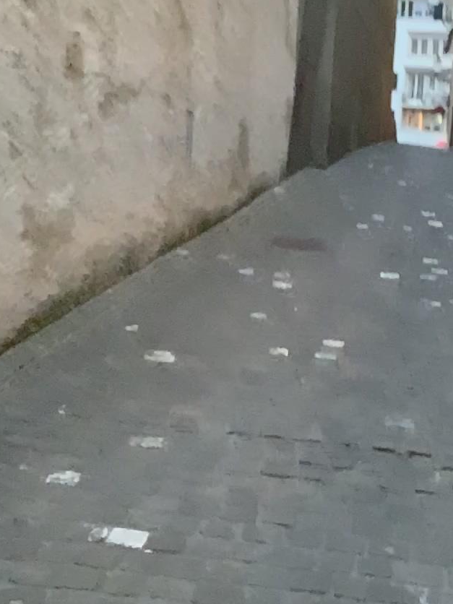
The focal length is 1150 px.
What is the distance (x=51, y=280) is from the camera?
4475 millimetres

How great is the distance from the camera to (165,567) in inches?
104

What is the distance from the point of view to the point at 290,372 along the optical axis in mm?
4142

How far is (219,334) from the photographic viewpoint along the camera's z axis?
4.57 metres

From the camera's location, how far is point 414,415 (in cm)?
380

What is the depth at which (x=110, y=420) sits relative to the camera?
3.55 m
